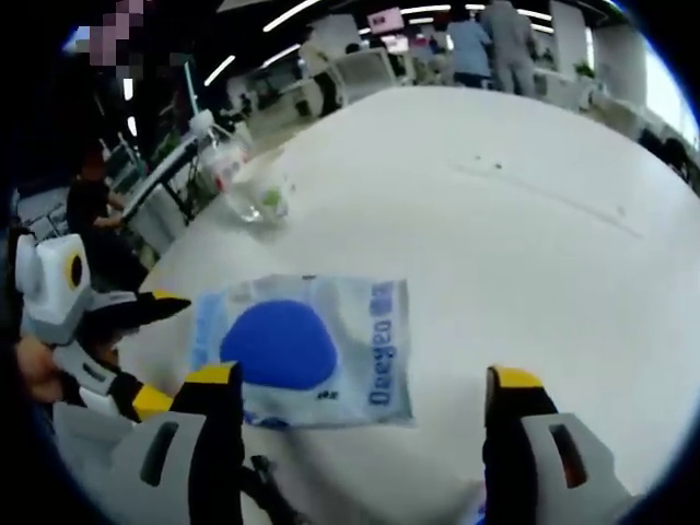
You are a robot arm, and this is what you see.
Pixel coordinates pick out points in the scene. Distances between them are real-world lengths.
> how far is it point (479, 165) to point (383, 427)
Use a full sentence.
distance from point (479, 165) to point (383, 427) is roughly 0.310 m
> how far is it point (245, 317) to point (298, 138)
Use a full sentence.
distance from point (245, 317) to point (298, 138) is roughly 0.508 m
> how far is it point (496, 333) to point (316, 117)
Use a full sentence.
distance from point (496, 333) to point (316, 117) is roughly 4.146 m
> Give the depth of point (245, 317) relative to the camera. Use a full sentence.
The estimated depth of point (245, 317) from the camera is 0.190 m.
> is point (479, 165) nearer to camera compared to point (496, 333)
Nope
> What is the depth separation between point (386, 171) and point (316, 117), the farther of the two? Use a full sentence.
The camera's distance to point (316, 117) is greater than its distance to point (386, 171) by 2.990 m.
